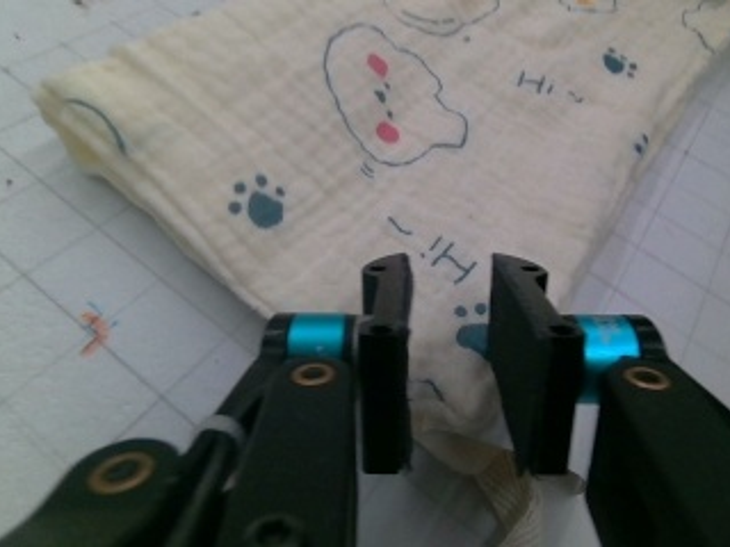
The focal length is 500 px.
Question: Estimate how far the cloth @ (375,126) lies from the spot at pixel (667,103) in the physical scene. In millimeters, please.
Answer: 123

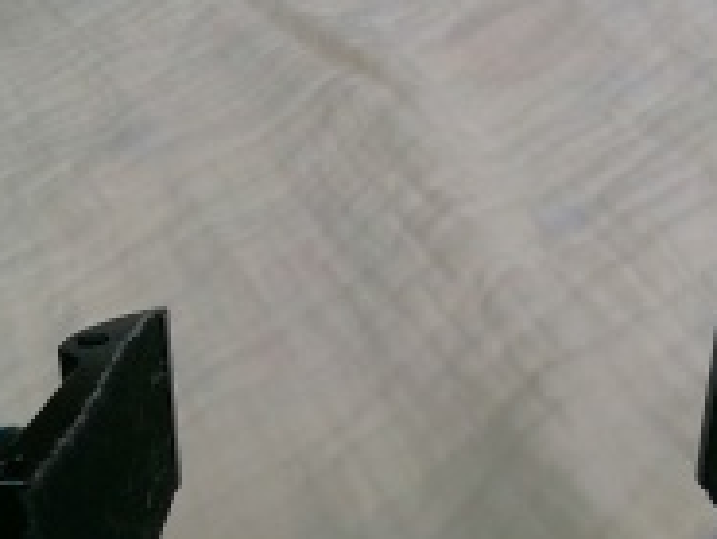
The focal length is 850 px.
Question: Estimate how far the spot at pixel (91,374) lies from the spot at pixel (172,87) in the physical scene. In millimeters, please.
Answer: 171

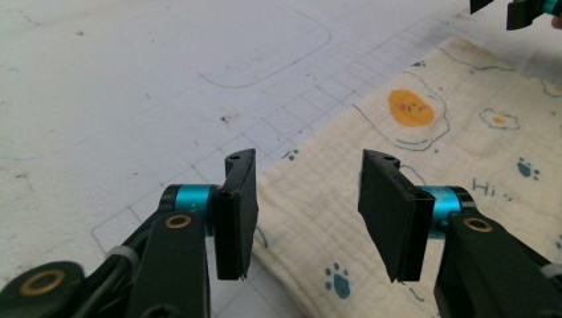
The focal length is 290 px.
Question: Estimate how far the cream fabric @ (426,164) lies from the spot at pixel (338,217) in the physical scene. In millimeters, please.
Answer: 79

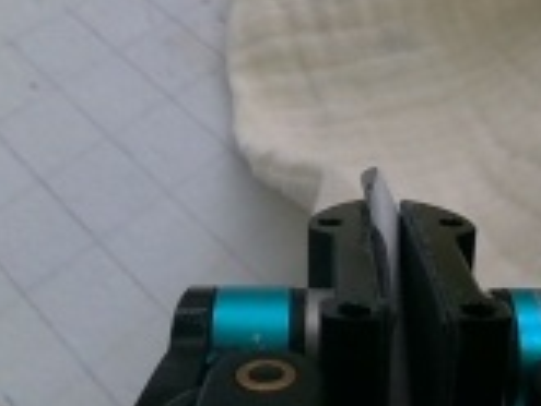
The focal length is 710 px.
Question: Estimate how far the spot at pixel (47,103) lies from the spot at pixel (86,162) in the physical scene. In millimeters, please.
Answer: 24

